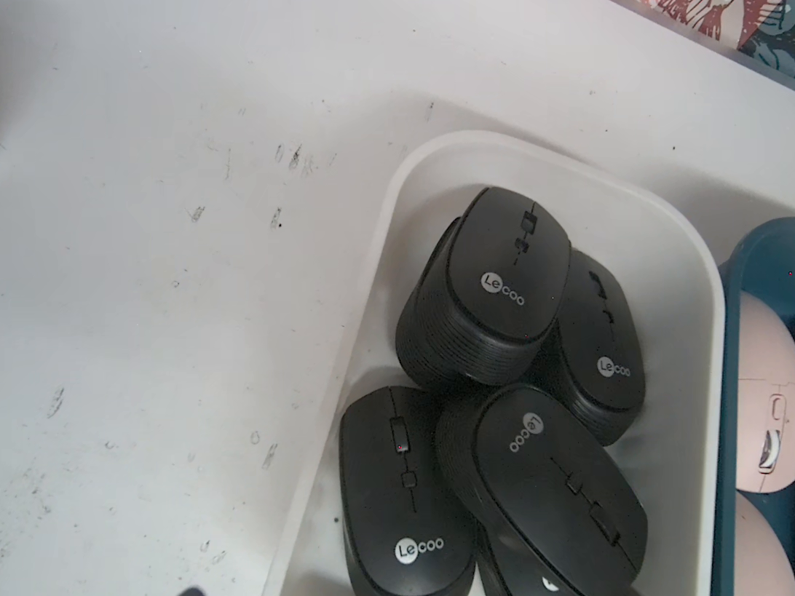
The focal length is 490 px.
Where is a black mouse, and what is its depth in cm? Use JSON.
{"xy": [483, 300], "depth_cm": 20.4}
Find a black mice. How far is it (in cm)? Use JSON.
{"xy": [410, 531], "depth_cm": 20.6}
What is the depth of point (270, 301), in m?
0.26
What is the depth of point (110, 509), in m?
0.22
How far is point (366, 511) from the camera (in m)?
0.21
